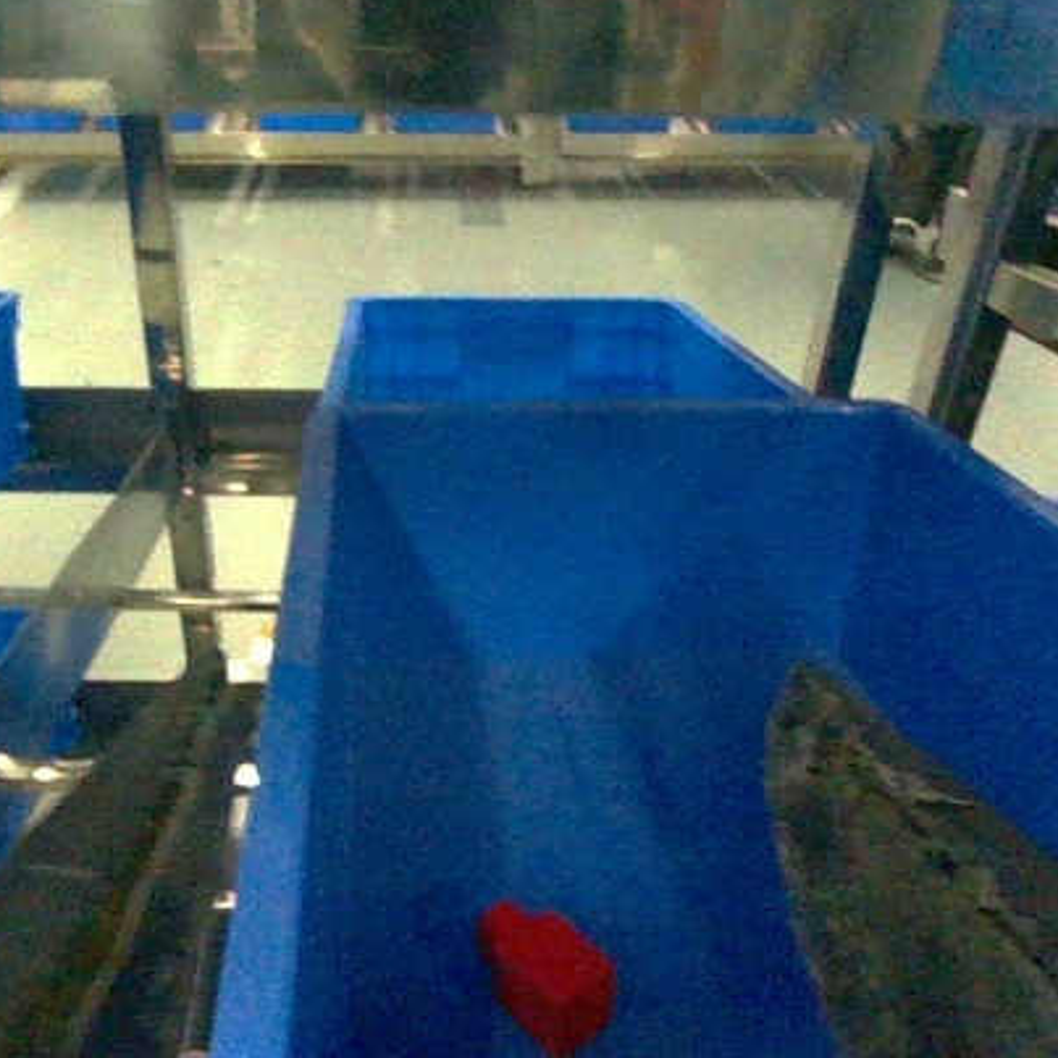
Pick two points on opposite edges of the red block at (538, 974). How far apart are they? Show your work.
True span ≈ 4.3 cm
Endpoints: (505, 1008), (582, 932)
Span in the image = √((582 − 505)² + (1008 − 932)²) = 108 px
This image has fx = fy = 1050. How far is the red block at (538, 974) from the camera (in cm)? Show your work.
Distance from the camera = focal length × true span ÷ span in the image = 1050 × 4.3 ÷ 108 = 41.8 cm
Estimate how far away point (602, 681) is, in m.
0.641
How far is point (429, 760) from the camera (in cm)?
57.6
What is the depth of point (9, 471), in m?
1.008
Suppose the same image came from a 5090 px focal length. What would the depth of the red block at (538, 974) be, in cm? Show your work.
Distance from the camera = focal length × true span ÷ span in the image = 5090 × 4.3 ÷ 108 = 202.7 cm
